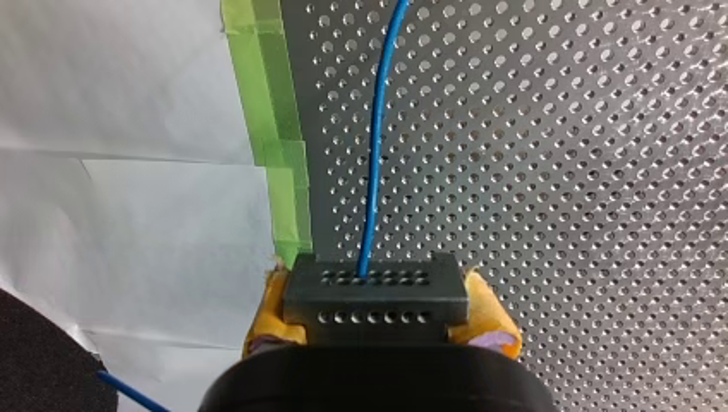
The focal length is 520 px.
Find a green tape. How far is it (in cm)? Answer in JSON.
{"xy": [268, 83], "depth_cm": 45.0}
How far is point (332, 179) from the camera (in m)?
0.485
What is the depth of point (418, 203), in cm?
48.3
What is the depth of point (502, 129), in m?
0.440
